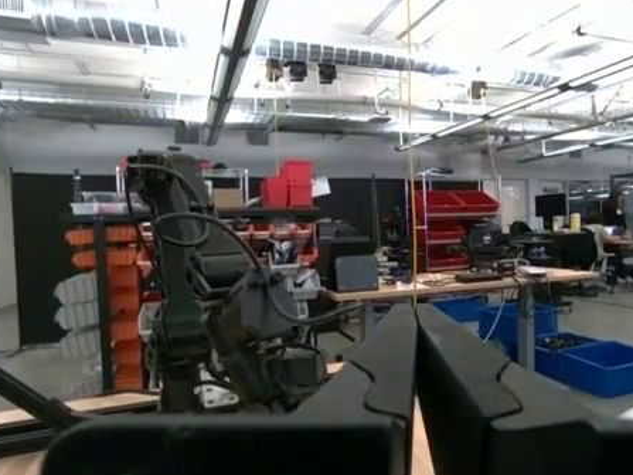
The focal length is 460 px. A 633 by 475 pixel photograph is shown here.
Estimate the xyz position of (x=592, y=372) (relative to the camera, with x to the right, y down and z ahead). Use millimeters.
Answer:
(1746, 852, 2692)

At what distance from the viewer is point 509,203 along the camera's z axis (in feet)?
17.183

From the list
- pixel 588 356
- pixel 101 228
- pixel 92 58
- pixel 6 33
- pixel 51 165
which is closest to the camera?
pixel 101 228

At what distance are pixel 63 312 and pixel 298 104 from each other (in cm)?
310.1

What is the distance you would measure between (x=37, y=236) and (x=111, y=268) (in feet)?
5.455

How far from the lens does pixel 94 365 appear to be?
8.693 feet

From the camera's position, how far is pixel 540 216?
514.3 cm

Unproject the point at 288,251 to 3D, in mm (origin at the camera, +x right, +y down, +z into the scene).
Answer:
(-135, 73, 2368)

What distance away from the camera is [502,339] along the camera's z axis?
10.589 feet

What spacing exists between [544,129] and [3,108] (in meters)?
5.669

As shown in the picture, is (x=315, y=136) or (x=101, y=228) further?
(x=315, y=136)

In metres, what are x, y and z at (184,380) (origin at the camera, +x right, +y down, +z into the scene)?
(-0.194, 0.214, 0.705)

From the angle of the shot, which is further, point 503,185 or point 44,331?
point 503,185

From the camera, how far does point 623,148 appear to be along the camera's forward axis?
5325 mm

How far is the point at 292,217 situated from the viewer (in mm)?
2421

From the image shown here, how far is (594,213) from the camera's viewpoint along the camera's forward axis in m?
5.180

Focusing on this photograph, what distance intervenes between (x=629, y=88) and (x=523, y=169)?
1.410m

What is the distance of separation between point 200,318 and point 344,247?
179.2 cm

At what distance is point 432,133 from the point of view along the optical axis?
511.1 cm

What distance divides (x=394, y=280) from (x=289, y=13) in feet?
7.909

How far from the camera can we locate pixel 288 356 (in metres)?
0.522

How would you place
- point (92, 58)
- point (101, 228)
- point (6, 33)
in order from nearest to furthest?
point (101, 228), point (6, 33), point (92, 58)

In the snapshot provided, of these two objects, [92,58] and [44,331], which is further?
[92,58]
